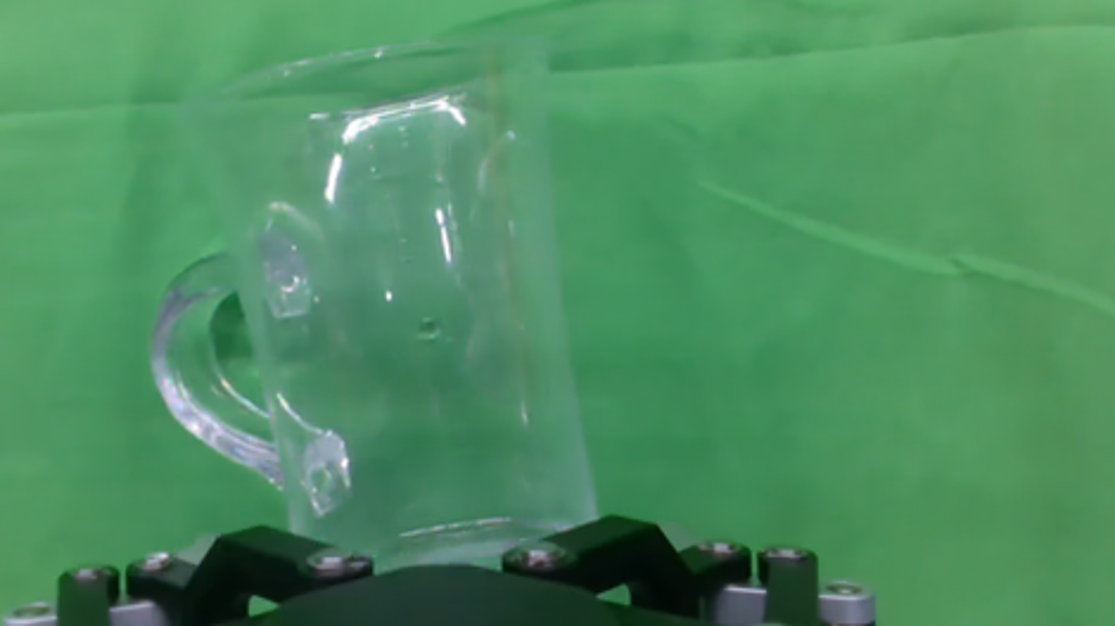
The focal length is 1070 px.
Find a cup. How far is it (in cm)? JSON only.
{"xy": [371, 152], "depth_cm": 25.5}
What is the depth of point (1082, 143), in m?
0.268
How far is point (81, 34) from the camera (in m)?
0.309
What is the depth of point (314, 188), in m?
0.256
